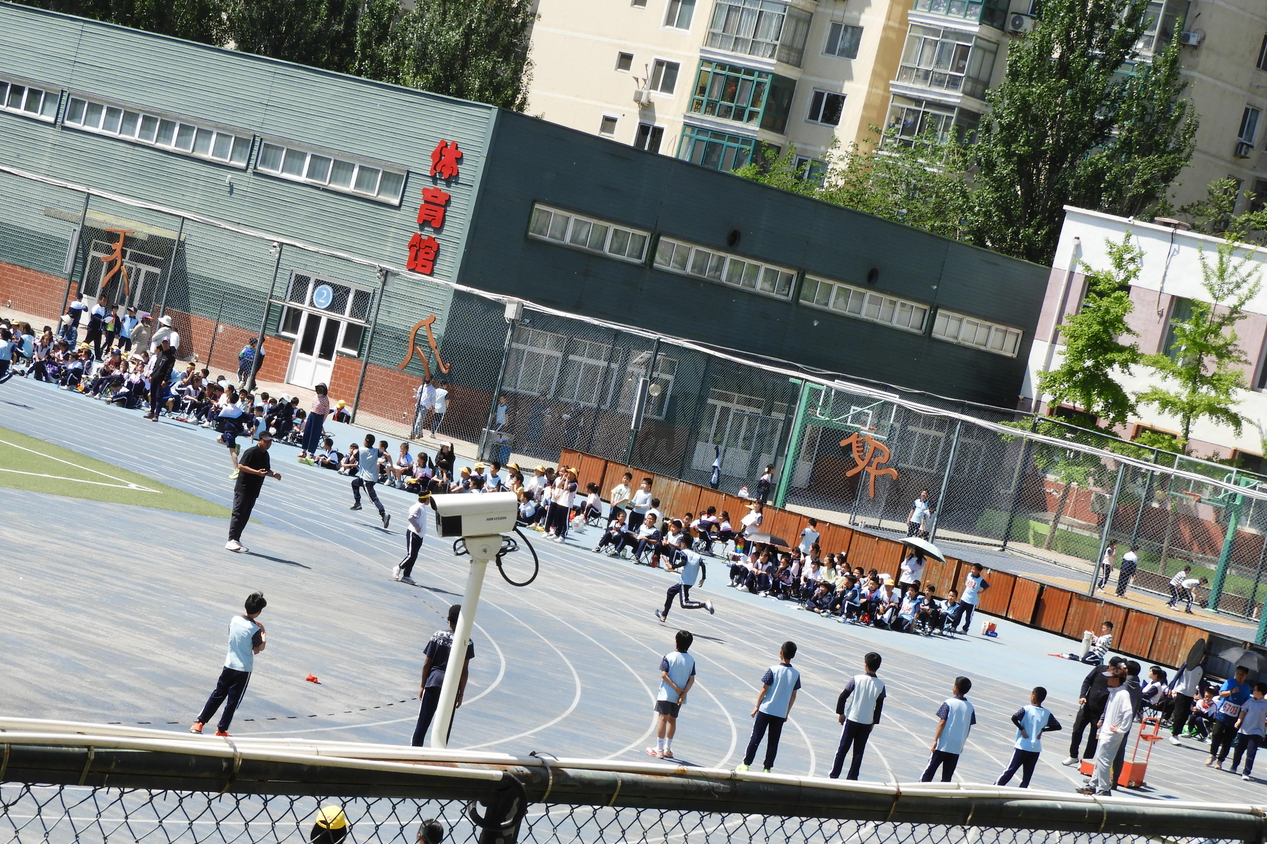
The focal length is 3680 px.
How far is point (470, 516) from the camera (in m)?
9.35
